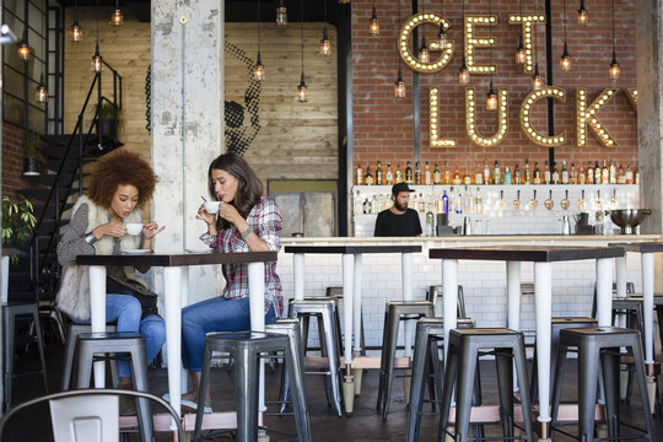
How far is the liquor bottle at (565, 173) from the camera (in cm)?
904.7
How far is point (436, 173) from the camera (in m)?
8.945
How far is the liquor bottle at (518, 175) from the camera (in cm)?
905.1
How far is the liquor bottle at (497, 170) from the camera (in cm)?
899.2
